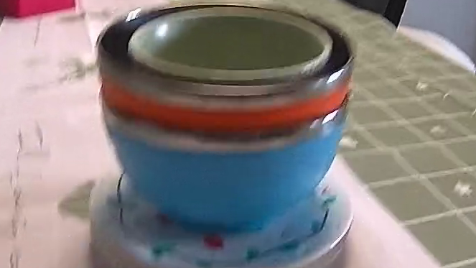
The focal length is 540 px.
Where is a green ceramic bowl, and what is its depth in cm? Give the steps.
Position in the image: (205, 44)
Edges: (129, 41), (332, 47)
Size in pixels = sqrt((332 - 129)^2 + (47 - 41)^2) = 203 px
Real size ≈ 9.8 cm
Depth = focal length * real size / size in pixels = 540 * 9.8 / 203 = 26.1 cm
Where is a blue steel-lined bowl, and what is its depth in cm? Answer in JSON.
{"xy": [210, 183], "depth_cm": 23.3}
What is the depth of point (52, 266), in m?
0.287
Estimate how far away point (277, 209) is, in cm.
26.1
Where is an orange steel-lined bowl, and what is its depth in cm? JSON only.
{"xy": [258, 118], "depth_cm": 21.7}
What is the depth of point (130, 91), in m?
0.224
